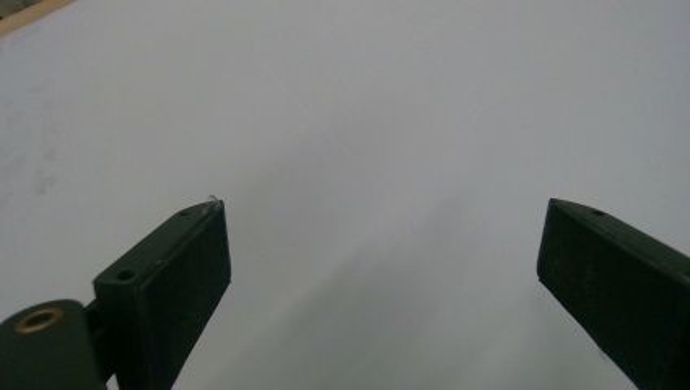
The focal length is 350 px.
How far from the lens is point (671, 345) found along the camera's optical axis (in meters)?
0.063

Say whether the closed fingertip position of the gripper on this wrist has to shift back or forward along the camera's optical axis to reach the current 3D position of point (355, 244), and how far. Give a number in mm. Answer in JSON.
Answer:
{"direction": "forward", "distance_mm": 37}

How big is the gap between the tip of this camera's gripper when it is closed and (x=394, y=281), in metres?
0.039

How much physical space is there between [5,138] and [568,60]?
330 mm

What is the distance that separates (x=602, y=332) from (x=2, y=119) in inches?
12.67

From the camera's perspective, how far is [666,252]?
2.69 inches

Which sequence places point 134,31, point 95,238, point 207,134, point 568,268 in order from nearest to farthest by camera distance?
point 568,268
point 95,238
point 207,134
point 134,31

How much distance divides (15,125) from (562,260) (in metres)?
0.298

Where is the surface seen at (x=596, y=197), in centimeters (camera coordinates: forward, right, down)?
(14.7, 10.5, 0.1)

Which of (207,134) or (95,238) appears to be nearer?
(95,238)

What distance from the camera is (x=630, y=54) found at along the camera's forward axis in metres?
0.185

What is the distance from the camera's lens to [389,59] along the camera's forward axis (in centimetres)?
20.8

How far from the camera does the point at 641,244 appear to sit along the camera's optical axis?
70 mm

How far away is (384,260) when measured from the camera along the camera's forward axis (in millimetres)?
145

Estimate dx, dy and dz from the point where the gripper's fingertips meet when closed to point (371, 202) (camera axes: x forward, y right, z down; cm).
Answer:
(4.6, 0.2, -0.4)

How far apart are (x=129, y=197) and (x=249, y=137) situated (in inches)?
2.67

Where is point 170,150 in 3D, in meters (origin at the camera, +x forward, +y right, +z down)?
(0.192, -0.096, -0.025)

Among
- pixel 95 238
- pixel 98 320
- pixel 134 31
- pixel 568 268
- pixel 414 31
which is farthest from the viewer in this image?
pixel 134 31

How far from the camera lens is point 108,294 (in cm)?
5.9

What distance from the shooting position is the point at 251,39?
235 mm

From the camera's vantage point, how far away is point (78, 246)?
16.7cm

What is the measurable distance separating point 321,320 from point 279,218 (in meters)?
0.050

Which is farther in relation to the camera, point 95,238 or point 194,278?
point 95,238

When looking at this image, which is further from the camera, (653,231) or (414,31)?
(414,31)

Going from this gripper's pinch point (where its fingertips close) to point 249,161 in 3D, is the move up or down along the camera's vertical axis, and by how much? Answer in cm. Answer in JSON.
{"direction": "up", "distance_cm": 2.5}

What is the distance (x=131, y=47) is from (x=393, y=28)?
0.603 feet

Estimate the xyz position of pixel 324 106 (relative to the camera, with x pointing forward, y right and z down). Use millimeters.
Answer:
(194, -11, -49)
